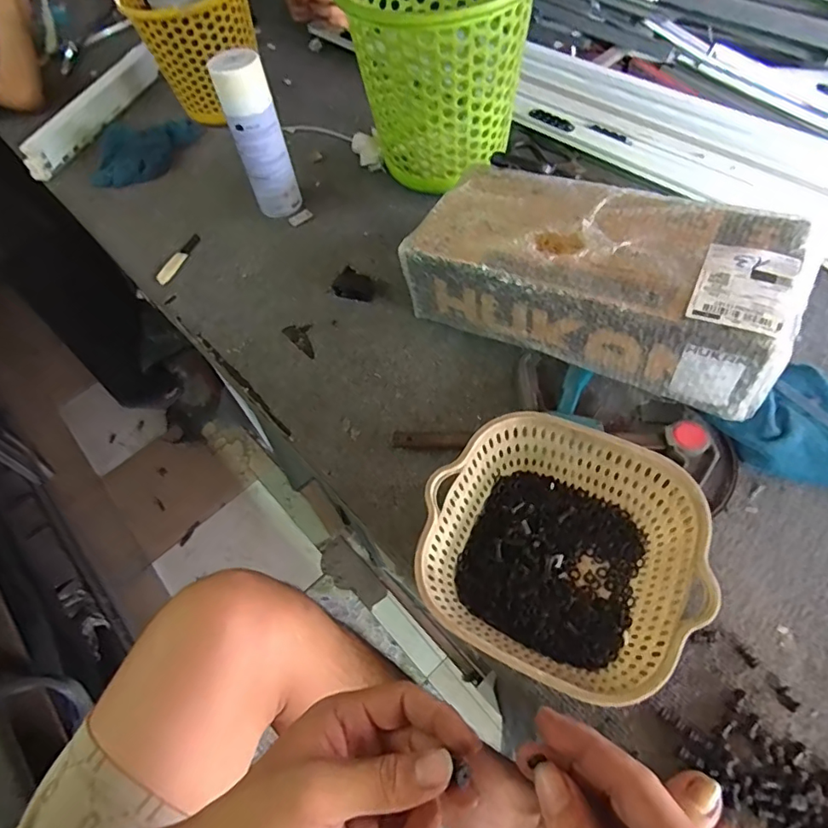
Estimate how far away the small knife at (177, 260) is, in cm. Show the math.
Opposite edges: (197, 235), (158, 283)
Real size across the view ≈ 9.3 cm
Size in pixels = √((197 − 158)² + (283 − 235)²) = 62 px
Focal length ≈ 520 px
Distance from the camera = focal length × real size / size in pixels = 520 × 9.3 / 62 = 78.0 cm
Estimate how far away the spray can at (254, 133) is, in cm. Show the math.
Opposite edges: (229, 49), (285, 219)
Real size across the view ≈ 25.1 cm
Size in pixels = √((285 − 229)² + (219 − 49)²) = 179 px
Distance from the camera = focal length × real size / size in pixels = 520 × 25.1 / 179 = 72.9 cm
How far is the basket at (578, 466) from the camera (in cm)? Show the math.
Opposite edges: (430, 477), (715, 619)
Real size across the view ≈ 26.8 cm
Size in pixels = √((715 − 430)² + (619 − 477)²) = 318 px
Distance from the camera = focal length × real size / size in pixels = 520 × 26.8 / 318 = 43.8 cm
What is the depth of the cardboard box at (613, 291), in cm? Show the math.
Opposite edges: (430, 211), (798, 333)
Real size across the view ≈ 41.7 cm
Size in pixels = √((798 − 430)² + (333 − 211)²) = 388 px
Distance from the camera = focal length × real size / size in pixels = 520 × 41.7 / 388 = 55.9 cm
